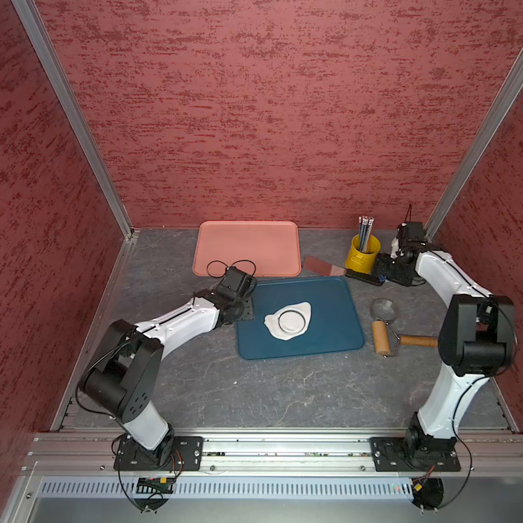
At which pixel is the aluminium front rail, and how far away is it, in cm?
(257, 456), 76.6 cm
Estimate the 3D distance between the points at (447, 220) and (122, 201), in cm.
120.5
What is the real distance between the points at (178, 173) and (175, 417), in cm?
74.4
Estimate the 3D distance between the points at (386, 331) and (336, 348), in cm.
16.1
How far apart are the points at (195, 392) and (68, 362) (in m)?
0.386
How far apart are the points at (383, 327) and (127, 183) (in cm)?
97.2
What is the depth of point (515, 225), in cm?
85.1
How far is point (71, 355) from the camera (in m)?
0.920
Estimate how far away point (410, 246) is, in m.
0.737
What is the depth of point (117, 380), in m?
0.468
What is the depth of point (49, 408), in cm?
82.4
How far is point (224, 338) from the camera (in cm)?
94.6
